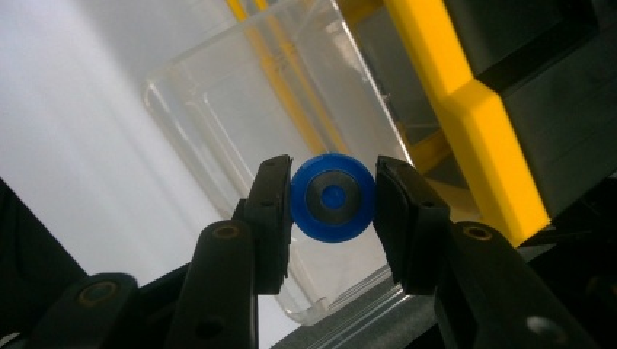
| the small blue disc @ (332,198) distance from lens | 3.9 inches |
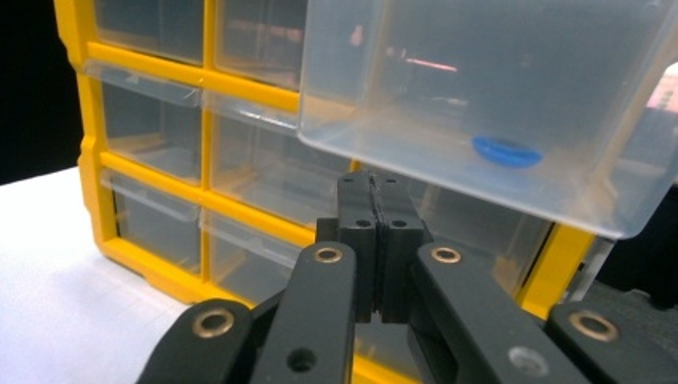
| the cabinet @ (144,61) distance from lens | 10.3 inches |
